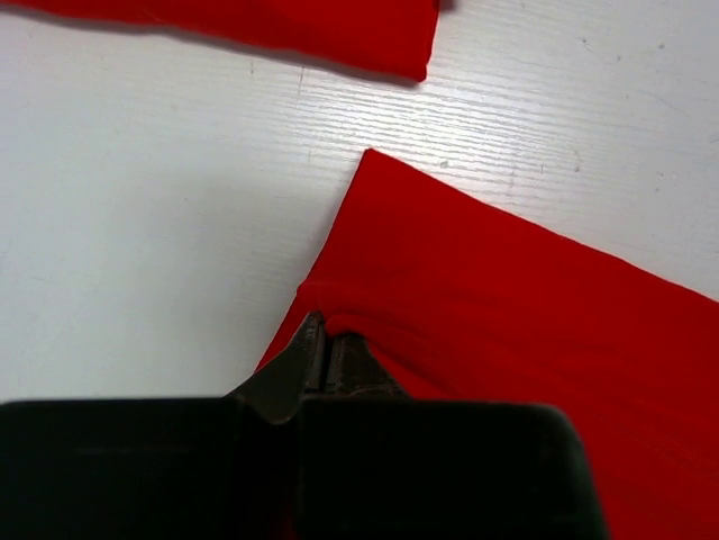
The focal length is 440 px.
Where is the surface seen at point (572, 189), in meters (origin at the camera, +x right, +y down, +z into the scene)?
(0.114, -0.043, 0.225)

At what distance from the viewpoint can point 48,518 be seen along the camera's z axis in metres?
0.030

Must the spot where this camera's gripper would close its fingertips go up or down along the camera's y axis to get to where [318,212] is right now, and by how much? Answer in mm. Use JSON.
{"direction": "up", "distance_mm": 49}

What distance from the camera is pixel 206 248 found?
0.235m

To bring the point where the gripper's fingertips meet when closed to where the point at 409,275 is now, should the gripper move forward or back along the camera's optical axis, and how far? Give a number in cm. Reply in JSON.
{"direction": "forward", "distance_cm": 7.7}

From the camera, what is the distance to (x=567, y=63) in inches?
8.39

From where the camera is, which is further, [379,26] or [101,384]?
[101,384]

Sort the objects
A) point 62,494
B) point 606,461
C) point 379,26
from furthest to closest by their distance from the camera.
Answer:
1. point 606,461
2. point 379,26
3. point 62,494

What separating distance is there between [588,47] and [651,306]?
137 millimetres

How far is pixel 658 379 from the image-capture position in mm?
237

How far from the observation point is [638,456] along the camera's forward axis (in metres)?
0.239

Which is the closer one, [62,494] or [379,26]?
[62,494]

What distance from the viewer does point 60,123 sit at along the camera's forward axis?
223mm

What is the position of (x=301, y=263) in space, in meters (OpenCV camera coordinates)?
(-0.026, -0.006, 0.236)

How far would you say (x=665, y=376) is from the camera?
23.7cm

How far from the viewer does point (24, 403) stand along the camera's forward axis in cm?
3.5

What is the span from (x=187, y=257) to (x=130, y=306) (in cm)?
4.4

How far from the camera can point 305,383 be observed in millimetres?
87

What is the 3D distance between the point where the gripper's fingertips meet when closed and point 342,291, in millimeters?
79

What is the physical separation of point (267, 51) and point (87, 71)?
92mm

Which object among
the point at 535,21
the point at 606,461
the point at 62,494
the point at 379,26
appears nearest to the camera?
the point at 62,494

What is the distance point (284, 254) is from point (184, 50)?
0.112 m

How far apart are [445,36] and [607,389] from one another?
0.663 ft

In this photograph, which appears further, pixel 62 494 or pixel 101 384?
pixel 101 384

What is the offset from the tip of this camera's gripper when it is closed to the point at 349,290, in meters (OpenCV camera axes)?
(0.005, -0.008, 0.079)

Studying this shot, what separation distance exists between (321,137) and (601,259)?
0.521 feet

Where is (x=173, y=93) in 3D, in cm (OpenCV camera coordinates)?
(-8.9, -9.0, 21.9)
